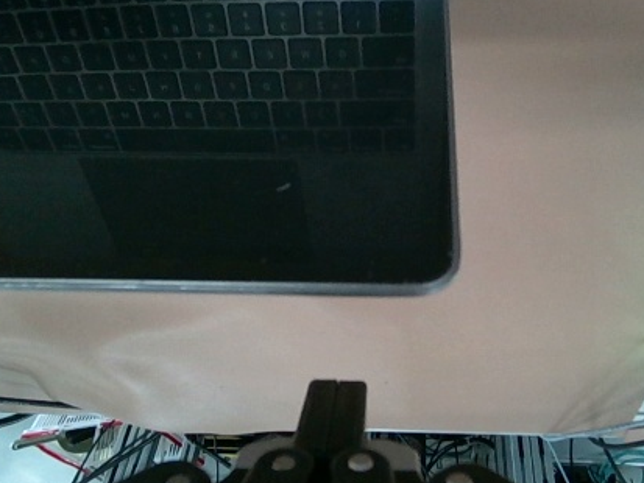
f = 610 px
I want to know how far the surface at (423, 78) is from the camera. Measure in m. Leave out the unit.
0.18
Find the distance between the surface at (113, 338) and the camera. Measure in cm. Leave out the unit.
59
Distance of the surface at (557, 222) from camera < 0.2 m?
No
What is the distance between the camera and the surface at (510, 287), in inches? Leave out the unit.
18
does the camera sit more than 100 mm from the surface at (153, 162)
Yes
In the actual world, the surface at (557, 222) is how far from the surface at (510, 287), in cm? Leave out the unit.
8
